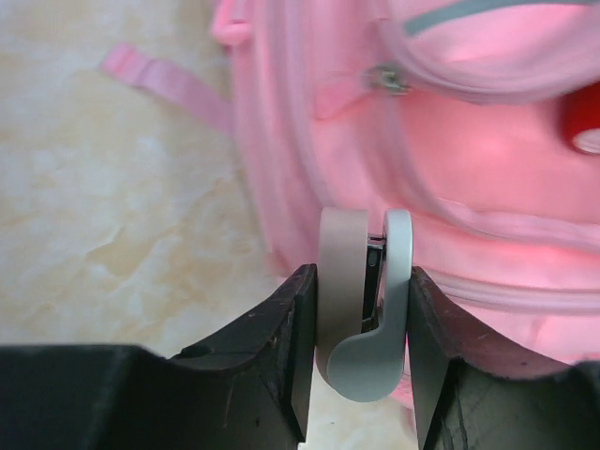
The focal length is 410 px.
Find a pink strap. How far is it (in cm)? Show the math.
Position in the image: (157, 80)
Edges: (110, 53), (229, 112)
Size in pixels = √((229 − 110)² + (112 − 53)²) = 133 px
True size ≈ 9.3 cm
Distance = focal length × true size ÷ size in pixels = 410 × 9.3 ÷ 133 = 28.7 cm
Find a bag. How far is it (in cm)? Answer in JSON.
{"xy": [518, 178], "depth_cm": 20.2}
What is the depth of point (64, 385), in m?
0.032
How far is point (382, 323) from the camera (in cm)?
12.5
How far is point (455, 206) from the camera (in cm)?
17.4
